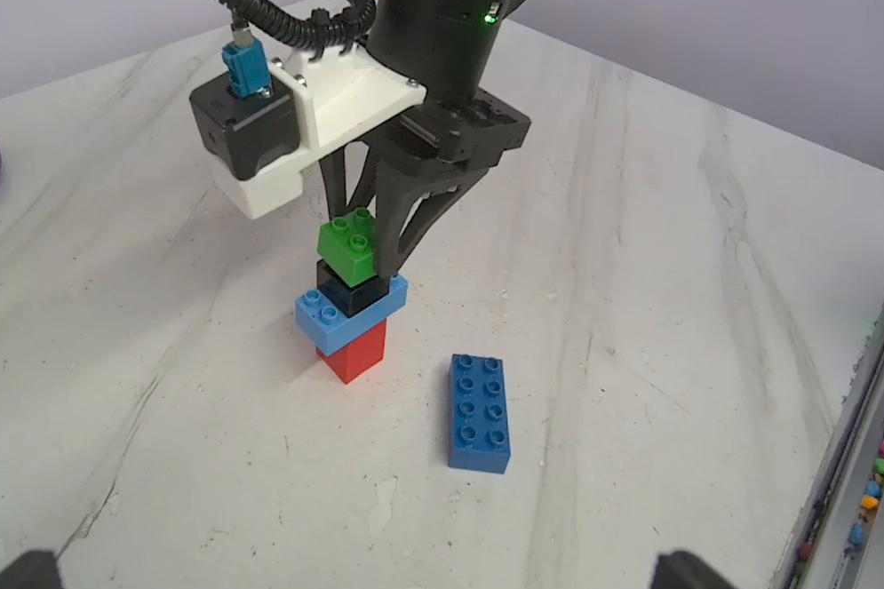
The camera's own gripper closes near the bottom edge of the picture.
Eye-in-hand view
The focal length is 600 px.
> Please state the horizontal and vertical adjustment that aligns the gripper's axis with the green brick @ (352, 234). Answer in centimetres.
Left 0.9 centimetres; down 5.2 centimetres
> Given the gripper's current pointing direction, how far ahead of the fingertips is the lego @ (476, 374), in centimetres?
24.0 centimetres
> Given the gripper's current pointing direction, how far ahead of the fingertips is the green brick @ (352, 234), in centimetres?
23.0 centimetres
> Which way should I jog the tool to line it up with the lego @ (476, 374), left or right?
Right
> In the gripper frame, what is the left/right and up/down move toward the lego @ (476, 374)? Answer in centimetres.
Right 6.8 centimetres; down 14.9 centimetres
